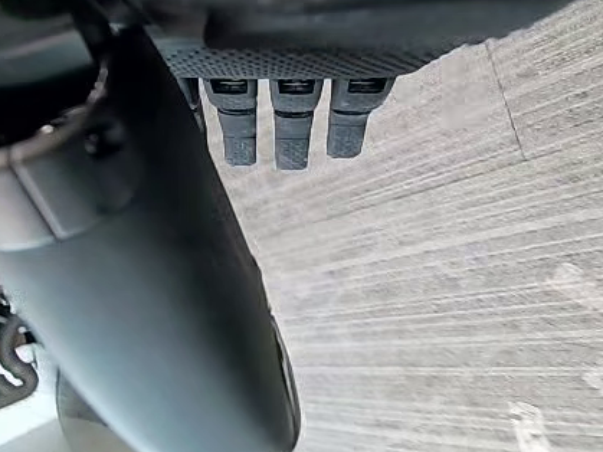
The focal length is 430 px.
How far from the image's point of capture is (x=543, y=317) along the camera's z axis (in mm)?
613

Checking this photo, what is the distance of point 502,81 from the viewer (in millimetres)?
574

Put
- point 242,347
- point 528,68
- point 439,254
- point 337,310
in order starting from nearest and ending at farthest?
point 242,347, point 528,68, point 439,254, point 337,310

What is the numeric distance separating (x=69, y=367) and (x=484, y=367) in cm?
70.8

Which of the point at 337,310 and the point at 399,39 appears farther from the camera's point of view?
the point at 337,310

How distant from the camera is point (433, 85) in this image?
625 millimetres

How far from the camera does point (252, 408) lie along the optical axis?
0.072 metres

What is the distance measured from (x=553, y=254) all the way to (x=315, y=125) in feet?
1.314

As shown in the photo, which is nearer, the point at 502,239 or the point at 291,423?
the point at 291,423

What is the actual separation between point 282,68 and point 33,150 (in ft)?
0.178

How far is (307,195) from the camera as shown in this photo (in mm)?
798

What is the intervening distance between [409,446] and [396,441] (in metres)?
0.023

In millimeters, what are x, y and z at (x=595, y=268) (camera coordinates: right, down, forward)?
(357, 51, 568)

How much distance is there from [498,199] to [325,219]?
0.924ft

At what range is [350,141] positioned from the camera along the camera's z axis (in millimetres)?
174

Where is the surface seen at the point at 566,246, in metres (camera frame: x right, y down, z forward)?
(0.332, 0.025, 0.581)

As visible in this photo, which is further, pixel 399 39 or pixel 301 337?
pixel 301 337

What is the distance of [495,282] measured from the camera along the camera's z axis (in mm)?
640

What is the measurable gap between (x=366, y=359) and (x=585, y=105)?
0.507m

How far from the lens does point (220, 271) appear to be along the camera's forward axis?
2.43 inches

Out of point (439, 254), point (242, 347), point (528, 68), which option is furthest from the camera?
point (439, 254)

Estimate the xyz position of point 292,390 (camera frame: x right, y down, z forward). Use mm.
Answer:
(-2, 37, 100)

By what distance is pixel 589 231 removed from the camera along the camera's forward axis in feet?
1.843
